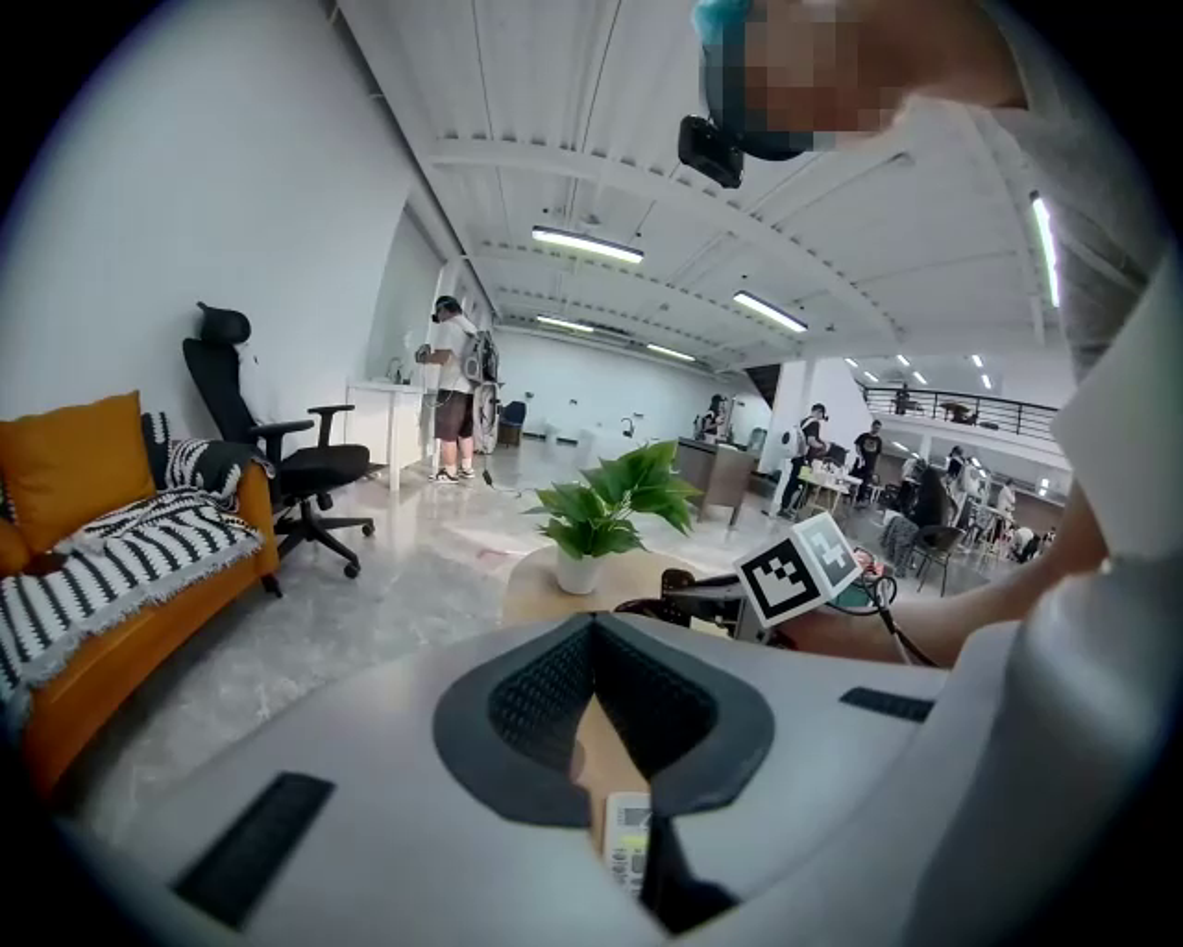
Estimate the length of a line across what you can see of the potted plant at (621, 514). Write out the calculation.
Real size: about 26.2 cm
Endpoints: (557, 545), (686, 484)
Apparent size = sqrt((686 - 557)^2 + (545 - 484)^2) = 143 px
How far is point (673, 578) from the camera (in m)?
0.345
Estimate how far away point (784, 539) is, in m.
0.196
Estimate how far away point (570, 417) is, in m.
5.127
